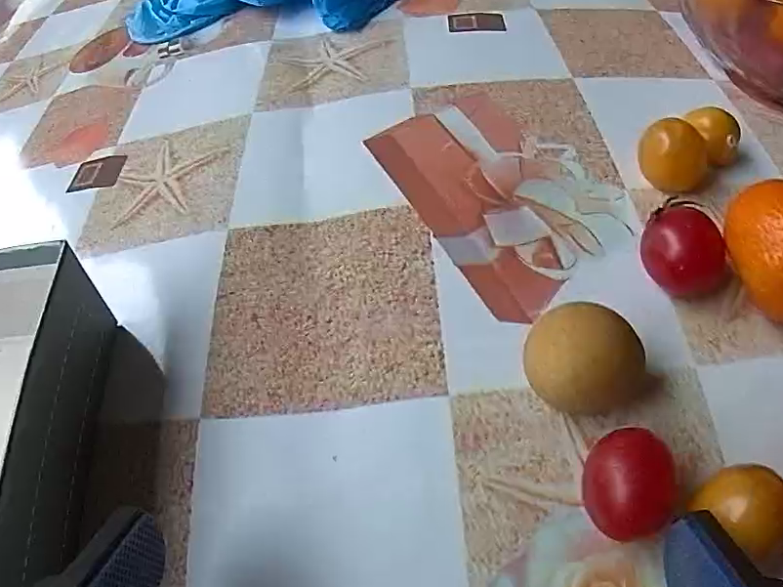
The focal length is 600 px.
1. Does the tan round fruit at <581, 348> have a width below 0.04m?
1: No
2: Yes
2
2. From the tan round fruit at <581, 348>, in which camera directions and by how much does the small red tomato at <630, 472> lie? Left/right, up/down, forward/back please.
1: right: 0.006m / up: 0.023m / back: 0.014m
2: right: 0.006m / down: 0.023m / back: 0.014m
2
